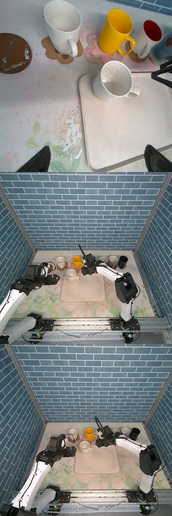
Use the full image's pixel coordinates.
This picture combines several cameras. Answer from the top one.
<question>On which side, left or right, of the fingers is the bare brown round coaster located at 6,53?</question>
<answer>left</answer>
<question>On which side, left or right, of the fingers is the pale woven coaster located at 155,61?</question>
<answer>right</answer>
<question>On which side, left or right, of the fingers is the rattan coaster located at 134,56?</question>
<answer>right</answer>
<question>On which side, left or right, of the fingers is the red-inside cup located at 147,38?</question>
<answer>right</answer>
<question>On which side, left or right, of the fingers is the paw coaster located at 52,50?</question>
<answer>left</answer>
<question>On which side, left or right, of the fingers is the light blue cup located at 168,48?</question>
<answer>right</answer>
